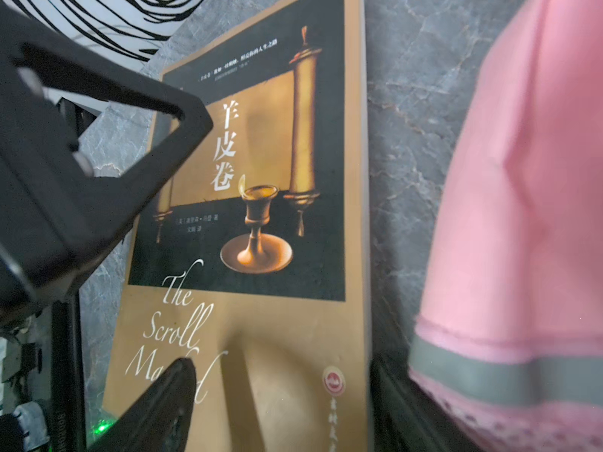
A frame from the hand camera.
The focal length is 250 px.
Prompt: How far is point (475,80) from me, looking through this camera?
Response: 10.9 cm.

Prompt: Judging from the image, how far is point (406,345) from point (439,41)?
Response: 12.3 cm.

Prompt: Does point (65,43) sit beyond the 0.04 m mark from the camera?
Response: Yes.

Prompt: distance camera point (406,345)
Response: 9.9 cm.

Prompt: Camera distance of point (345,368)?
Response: 8.6 cm.

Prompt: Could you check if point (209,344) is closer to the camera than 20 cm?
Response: Yes.

